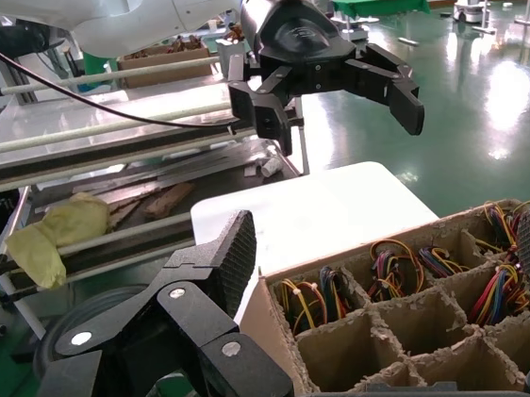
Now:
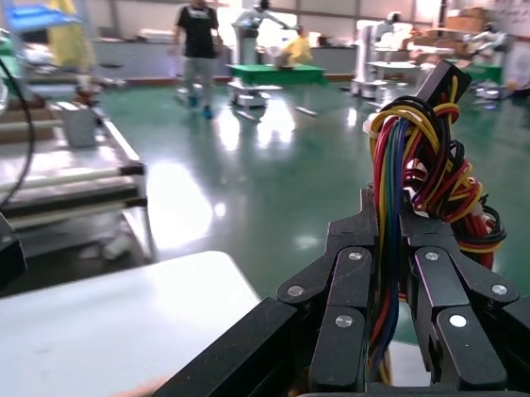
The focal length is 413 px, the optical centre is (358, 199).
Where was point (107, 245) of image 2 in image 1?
[263, 165]
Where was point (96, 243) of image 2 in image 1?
[254, 164]
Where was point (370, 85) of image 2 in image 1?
[473, 8]
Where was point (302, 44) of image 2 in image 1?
out of view
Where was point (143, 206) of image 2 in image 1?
[301, 126]
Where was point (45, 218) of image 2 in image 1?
[228, 136]
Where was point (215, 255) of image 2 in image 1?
[371, 164]
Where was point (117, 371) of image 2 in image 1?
[321, 246]
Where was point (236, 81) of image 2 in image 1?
[337, 15]
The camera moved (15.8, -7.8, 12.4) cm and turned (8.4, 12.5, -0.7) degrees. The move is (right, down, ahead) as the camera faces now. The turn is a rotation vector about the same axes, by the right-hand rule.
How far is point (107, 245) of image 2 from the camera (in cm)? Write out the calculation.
Same point in image 1: (263, 165)
Lens distortion: small
Corrected for the turn = (263, 165) rotated by (-8.4, -12.5, 0.7) degrees = (162, 224)
Disparity in x = 162 - 107 = 55 px
Pixels from centre = 162 - 358 = -196 px
Depth = (focal length · move right - pixels from centre · move ahead) / disparity = (413 · 15.8 - (-196) · 12.4) / 55 = (6525.4 - (-2430.4)) / 55 = 8955.8 / 55 = 162.8 cm
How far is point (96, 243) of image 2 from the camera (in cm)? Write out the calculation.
Same point in image 1: (254, 164)
Lens distortion: small
Corrected for the turn = (254, 164) rotated by (-8.4, -12.5, 0.7) degrees = (151, 223)
Disparity in x = 151 - 96 = 55 px
Pixels from centre = 151 - 358 = -207 px
Depth = (focal length · move right - pixels from centre · move ahead) / disparity = (413 · 15.8 - (-207) · 12.4) / 55 = (6525.4 - (-2566.8)) / 55 = 9092.2 / 55 = 165.3 cm
